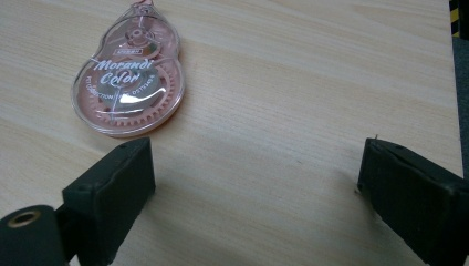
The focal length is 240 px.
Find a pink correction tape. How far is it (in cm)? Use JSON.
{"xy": [132, 83], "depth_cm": 11.0}
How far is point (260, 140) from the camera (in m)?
0.114
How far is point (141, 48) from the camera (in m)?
0.121
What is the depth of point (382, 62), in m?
0.137
